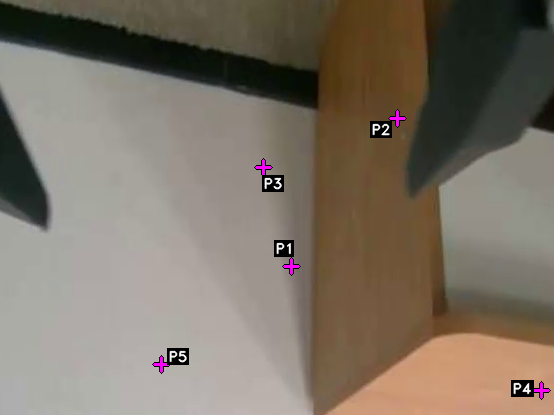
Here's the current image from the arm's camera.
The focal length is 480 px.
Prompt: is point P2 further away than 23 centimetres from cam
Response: Yes

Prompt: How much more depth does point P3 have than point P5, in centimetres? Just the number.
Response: 12.8

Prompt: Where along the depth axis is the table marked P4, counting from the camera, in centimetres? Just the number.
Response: 43.7

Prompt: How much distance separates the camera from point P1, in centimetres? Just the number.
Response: 70.2

